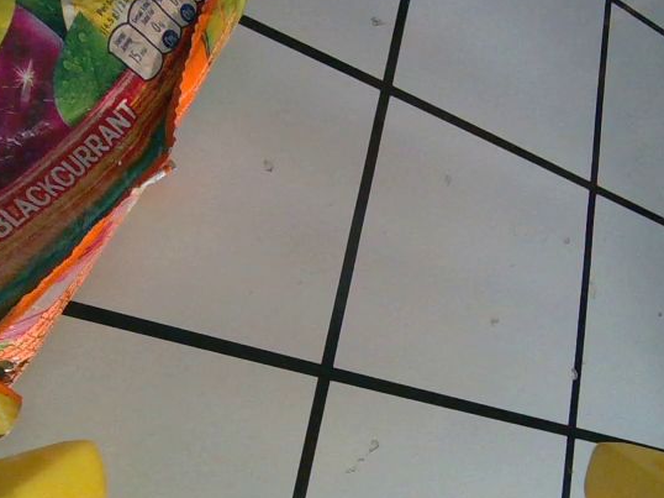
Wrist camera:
Measured from the fingertips, the snack packet at (72, 84) is 100 millimetres away.
